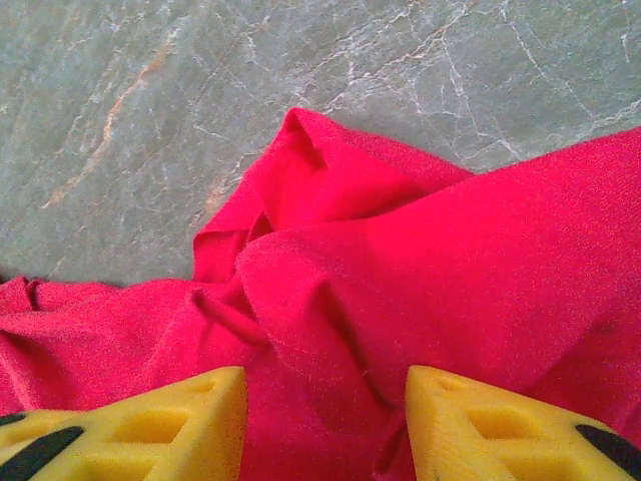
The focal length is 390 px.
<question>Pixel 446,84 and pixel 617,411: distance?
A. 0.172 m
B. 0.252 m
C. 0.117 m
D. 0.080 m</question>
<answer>C.</answer>
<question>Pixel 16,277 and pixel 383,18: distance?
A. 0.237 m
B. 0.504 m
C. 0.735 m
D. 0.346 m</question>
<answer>D.</answer>
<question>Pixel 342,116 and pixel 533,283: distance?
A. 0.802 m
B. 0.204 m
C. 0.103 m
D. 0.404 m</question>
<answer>C.</answer>
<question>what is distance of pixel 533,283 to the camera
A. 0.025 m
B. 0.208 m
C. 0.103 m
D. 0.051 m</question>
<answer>C.</answer>
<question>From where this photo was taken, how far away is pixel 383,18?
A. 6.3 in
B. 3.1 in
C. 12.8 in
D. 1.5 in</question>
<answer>A.</answer>
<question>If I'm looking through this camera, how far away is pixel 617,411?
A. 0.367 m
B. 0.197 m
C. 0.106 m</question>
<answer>C.</answer>
